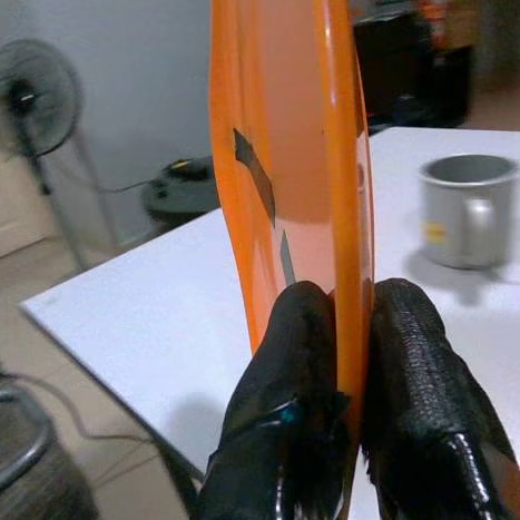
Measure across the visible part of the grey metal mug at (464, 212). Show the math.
Physical size ≈ 7.6 cm
Endpoints: (420, 212), (514, 212)
Size in pixels = 514 − 420 = 94 px
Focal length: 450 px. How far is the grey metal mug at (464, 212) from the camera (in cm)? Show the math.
Depth = focal length × physical size / size in pixels = 450 × 7.6 / 94 = 36.4 cm
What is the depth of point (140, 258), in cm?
52.2
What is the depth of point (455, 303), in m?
0.353
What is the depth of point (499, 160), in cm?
38.3
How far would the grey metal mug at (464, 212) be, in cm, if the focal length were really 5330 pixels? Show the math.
Depth = focal length × physical size / size in pixels = 5330 × 7.6 / 94 = 430.9 cm
